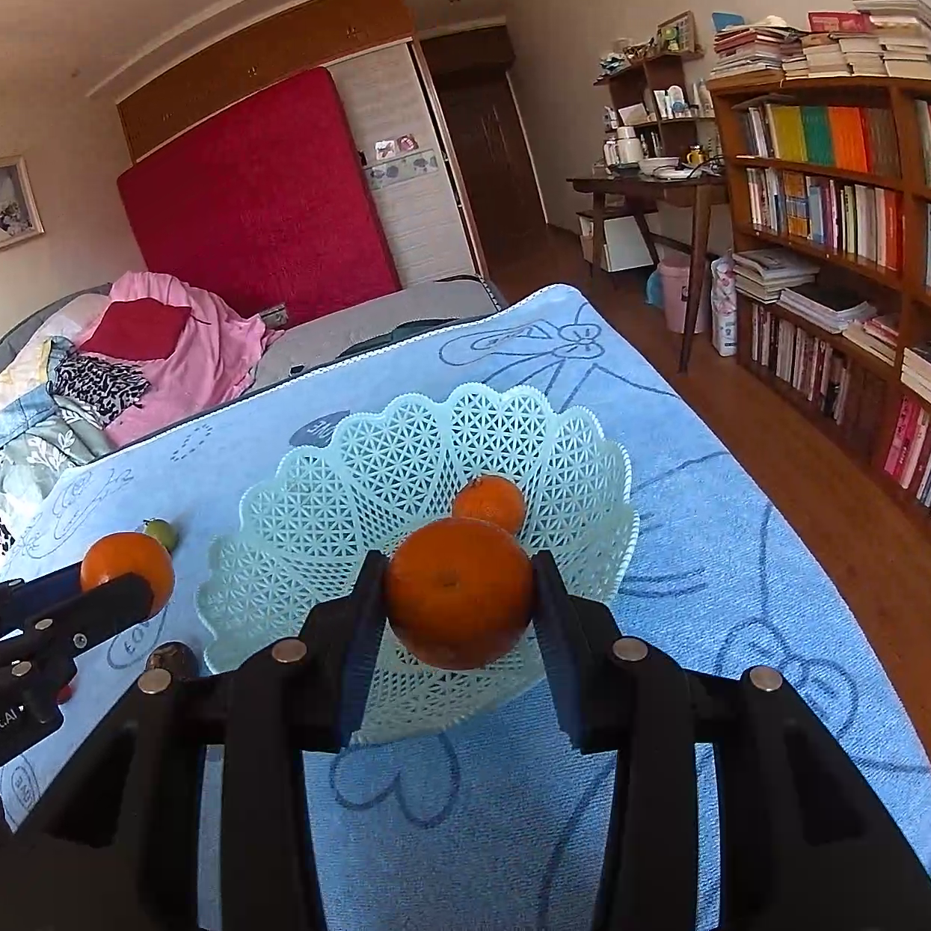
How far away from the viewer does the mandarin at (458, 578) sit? 10.2 centimetres
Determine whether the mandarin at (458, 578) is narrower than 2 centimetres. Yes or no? no
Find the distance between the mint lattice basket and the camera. 29.1 centimetres
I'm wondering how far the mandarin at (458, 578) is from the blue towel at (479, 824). 11.5 centimetres
